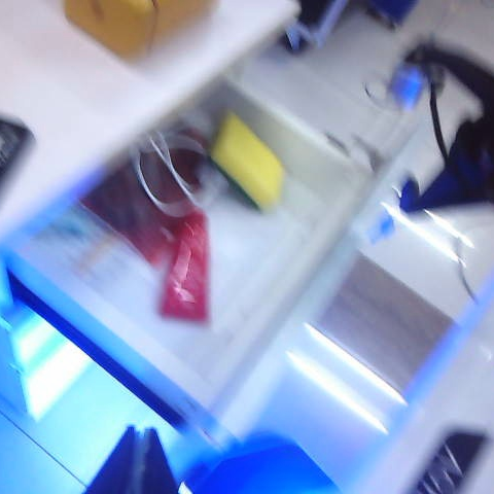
Along its longest axis, the sponge measures 10.8 cm.
